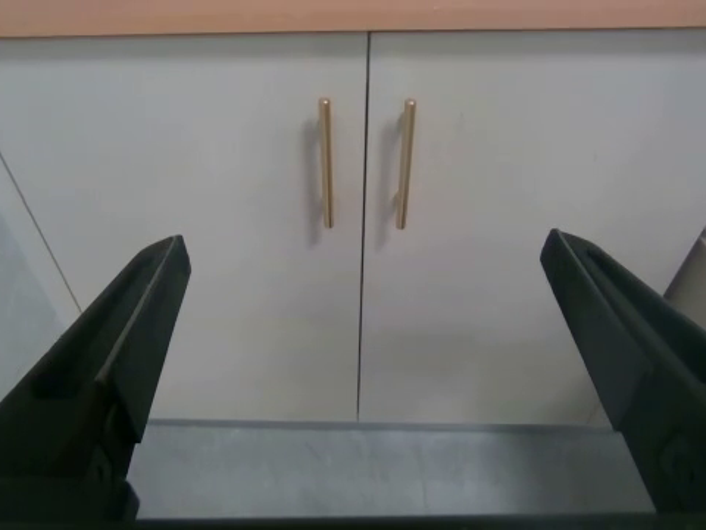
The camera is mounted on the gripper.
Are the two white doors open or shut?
Both are shut
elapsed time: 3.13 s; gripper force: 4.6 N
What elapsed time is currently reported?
3.13 s
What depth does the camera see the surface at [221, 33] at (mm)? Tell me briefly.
414 millimeters.
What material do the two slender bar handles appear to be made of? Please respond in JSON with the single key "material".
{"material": "metal"}
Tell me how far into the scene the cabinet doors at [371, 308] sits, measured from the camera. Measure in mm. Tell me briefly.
The depth is 668 millimeters.
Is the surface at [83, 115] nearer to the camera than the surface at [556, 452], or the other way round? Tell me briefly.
Going with the surface at [83, 115].
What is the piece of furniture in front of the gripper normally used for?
Storing household items
